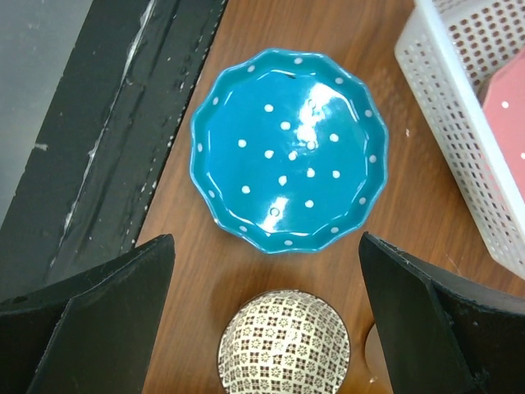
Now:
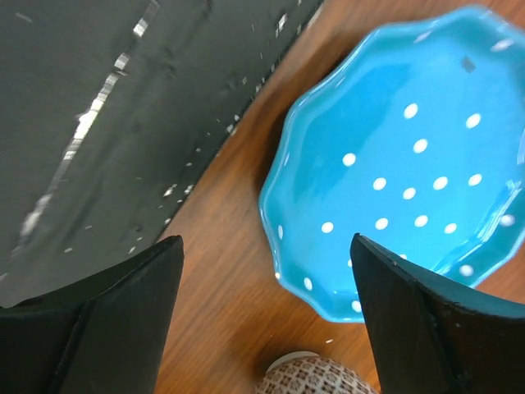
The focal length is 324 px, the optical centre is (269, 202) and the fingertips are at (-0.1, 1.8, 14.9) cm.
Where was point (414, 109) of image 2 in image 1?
[270, 106]
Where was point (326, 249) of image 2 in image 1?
[251, 205]
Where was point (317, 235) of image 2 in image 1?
[240, 196]
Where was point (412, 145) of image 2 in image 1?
[279, 126]
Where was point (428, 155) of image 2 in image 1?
[294, 130]
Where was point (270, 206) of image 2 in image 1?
[199, 178]
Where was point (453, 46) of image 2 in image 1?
[275, 69]
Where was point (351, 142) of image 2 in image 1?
[240, 133]
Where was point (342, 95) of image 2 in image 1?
[222, 109]
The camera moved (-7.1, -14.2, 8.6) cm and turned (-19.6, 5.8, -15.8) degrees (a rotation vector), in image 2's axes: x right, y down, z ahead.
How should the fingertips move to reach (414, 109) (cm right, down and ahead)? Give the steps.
Same point in image 1: (270, 106)
Lens distortion: small
With the camera's turn undone = (270, 106) rotated by (19.6, -5.8, 15.8) degrees = (283, -33)
Shift in y = -33 - 109 = -142 px
Pixels from centre = -33 - 202 = -235 px
Depth = (focal length · move down - pixels from centre · move ahead) / shift = (324 · (-14.2) - (-235) · 8.6) / (-142) = (-4600.8 - (-2021)) / (-142) = -2579.8 / (-142) = 18.2 cm
Right of the camera ≈ 8.3 cm
Down from the camera ≈ -5.3 cm
Offset = (right, down, depth) - fingertips = (8.3, -5.3, 18.2) - (-0.1, 1.8, 14.9) = (8.4, -7.1, 3.3) cm
Between the fingers? no
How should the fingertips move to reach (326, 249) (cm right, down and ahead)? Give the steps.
Same point in image 1: (251, 205)
Lens distortion: small
With the camera's turn undone = (251, 205) rotated by (19.6, -5.8, 15.8) degrees = (232, 80)
Shift in y = 80 - 249 = -169 px
Pixels from centre = 80 - 202 = -122 px
Depth = (focal length · move down - pixels from centre · move ahead) / shift = (324 · (-14.2) - (-122) · 8.6) / (-169) = (-4600.8 - (-1049.2)) / (-169) = -3551.6 / (-169) = 21.0 cm
Right of the camera = (x - centre x) · depth / focal length = (326 - 269) · 21.0 / 324 = 3.7 cm
Down from the camera = (y - centre y) · depth / focal length = (249 - 202) · 21.0 / 324 = 3.0 cm
Offset = (right, down, depth) - fingertips = (3.7, 3.0, 21.0) - (-0.1, 1.8, 14.9) = (3.8, 1.2, 6.1) cm
Between the fingers? no
